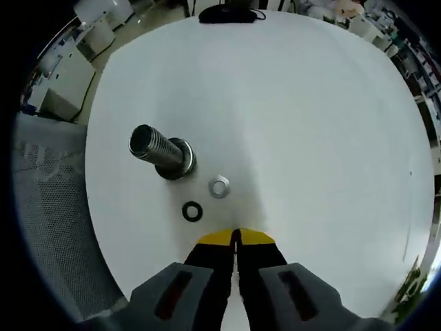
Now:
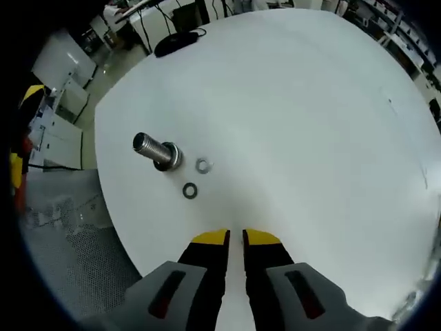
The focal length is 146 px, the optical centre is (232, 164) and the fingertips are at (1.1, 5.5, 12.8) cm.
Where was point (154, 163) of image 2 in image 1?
[156, 167]
